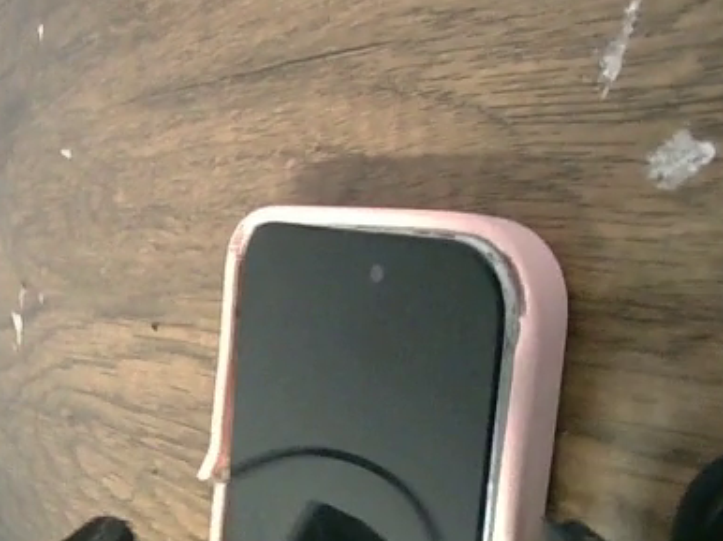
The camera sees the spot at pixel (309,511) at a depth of 5 inches.
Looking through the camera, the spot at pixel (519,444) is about 4 inches away.
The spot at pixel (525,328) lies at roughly 4 inches from the camera.
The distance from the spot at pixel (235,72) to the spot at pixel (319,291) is 3 inches.
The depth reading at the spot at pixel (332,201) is 6 inches.
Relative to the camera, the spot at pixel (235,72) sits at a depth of 7 inches.
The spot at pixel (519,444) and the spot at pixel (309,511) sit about 2 inches from each other.
